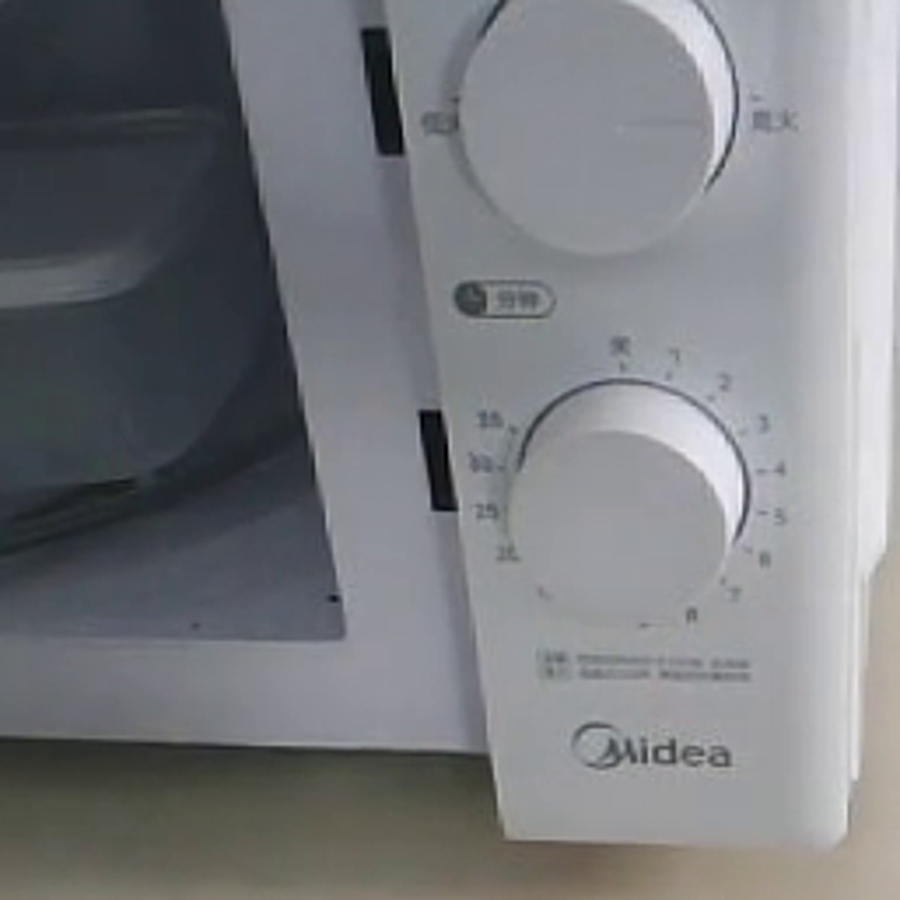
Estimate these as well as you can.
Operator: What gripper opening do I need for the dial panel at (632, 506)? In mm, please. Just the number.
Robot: 45
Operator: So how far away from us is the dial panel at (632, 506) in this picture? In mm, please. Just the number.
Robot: 322
